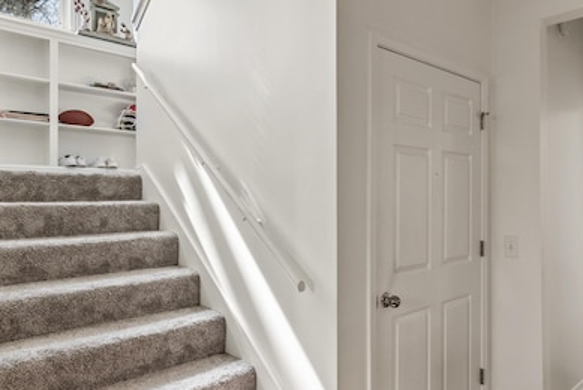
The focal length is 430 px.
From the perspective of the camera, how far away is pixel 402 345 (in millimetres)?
2003

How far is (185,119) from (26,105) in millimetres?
2245

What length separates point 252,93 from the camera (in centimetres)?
220

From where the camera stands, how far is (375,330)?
6.13ft

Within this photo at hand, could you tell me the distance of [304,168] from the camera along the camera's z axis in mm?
1864

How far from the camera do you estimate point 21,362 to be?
175 cm

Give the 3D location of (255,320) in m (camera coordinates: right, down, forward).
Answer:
(-0.16, 0.61, 2.12)

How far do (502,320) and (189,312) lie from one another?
72.7 inches

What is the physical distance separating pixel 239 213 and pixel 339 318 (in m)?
0.80

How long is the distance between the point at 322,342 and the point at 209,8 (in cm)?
195

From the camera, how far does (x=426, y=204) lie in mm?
2154

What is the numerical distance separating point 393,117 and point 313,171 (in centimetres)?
51

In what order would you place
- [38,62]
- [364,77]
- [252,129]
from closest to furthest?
[364,77] < [252,129] < [38,62]

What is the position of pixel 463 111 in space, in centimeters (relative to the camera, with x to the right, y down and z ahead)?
(101, -48, 238)

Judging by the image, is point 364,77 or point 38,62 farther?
point 38,62

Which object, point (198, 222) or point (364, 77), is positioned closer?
point (364, 77)

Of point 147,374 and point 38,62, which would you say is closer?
point 147,374

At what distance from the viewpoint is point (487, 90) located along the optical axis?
2.52 meters

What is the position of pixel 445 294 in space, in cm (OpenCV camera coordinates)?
(85, 54, 224)

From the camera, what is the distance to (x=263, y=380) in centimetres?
205

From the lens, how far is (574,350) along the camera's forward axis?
2.77 m

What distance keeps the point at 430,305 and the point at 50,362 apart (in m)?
1.69

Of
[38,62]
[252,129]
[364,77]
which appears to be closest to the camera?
[364,77]
